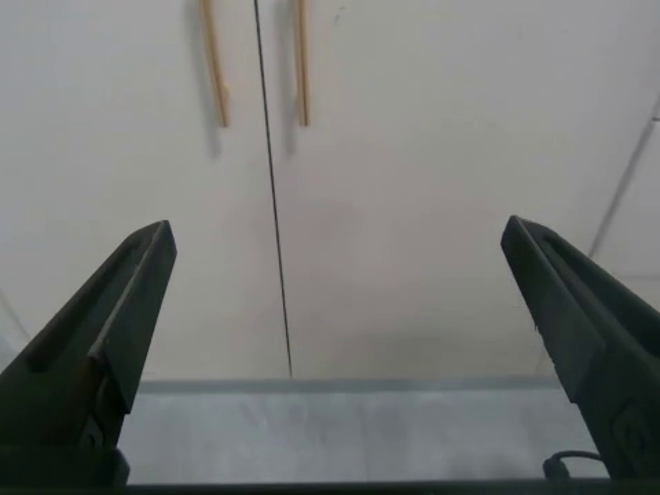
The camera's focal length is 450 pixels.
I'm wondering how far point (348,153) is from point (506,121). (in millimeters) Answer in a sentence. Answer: Going straight from point (506,121) to point (348,153) covers 168 millimeters.
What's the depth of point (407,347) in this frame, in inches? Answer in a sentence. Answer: The depth of point (407,347) is 27.7 inches.
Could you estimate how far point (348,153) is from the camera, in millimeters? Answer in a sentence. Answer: Along the camera's viewing axis, point (348,153) is 486 millimeters out.
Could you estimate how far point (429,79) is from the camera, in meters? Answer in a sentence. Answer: Measured from the camera, point (429,79) is 0.440 meters away.
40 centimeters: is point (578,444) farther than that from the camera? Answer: yes
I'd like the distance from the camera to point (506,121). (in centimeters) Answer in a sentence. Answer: Point (506,121) has a depth from the camera of 47.2 centimeters.
